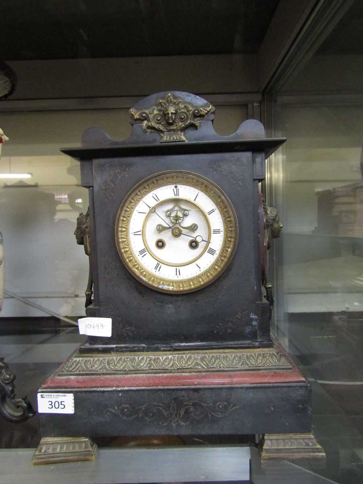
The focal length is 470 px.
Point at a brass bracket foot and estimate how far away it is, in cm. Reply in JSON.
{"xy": [291, 447], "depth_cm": 53.7}
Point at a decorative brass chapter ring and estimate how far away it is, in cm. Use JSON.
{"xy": [137, 262], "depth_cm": 58.5}
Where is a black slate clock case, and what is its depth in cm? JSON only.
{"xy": [184, 330], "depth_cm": 58.6}
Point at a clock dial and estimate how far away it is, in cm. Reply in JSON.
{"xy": [176, 231], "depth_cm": 58.4}
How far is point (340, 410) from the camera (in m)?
0.635
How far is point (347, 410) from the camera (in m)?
0.628
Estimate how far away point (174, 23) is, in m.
0.718
